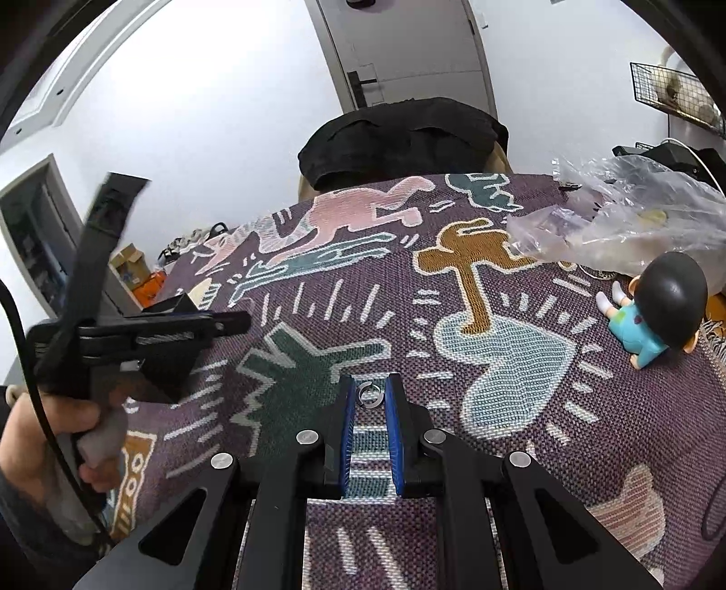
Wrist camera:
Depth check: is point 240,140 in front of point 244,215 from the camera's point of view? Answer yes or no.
yes
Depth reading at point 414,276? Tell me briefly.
That's 11.1 inches.
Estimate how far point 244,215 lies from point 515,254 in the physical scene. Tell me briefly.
Roughly 74.3 inches in a straight line.
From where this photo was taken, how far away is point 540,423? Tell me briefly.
Somewhere near 5.5 inches.
